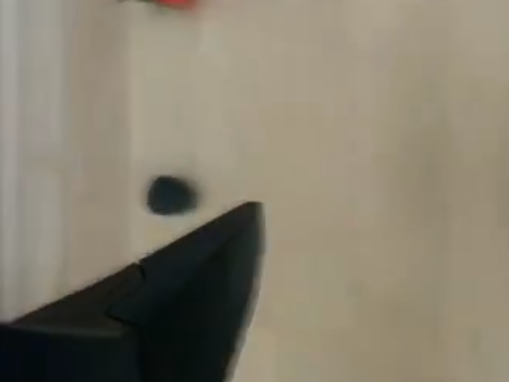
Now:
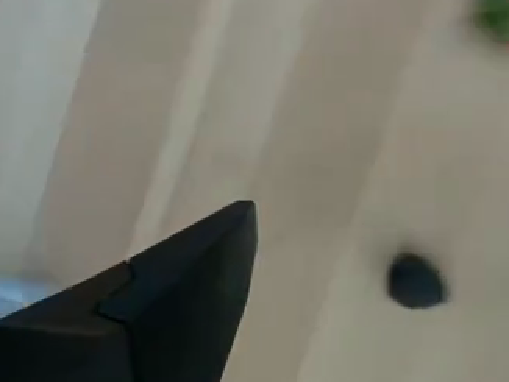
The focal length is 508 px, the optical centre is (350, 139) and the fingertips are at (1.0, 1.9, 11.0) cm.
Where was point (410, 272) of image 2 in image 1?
[163, 189]
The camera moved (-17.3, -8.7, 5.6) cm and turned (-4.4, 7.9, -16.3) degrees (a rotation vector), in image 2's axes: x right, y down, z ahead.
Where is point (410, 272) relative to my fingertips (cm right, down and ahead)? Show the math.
In image 1: (163, 189)
Lens distortion: small
Corrected for the turn = (163, 189) rotated by (4.4, -7.9, 16.3) degrees = (78, 84)
Disparity in x = 78 - 410 = -332 px
Pixels from centre = 78 - 350 = -272 px
Depth = (focal length × move right - pixels from centre × move ahead) / disparity = (508 × (-17.3) - (-272) × 5.6) / (-332) = (-8788.4 - (-1523.2)) / (-332) = -7265.2 / (-332) = 21.9 cm
Right of the camera = (x - centre x) × depth / focal length = (410 - 350) × 21.9 / 508 = 2.6 cm
Down from the camera = (y - centre y) × depth / focal length = (272 - 139) × 21.9 / 508 = 5.7 cm
From the fingertips = (right, down, depth) - fingertips = (2.6, 5.7, 21.9) - (1.0, 1.9, 11.0) = (1.6, 3.8, 10.9) cm
Is that point where the fingertips would close? no
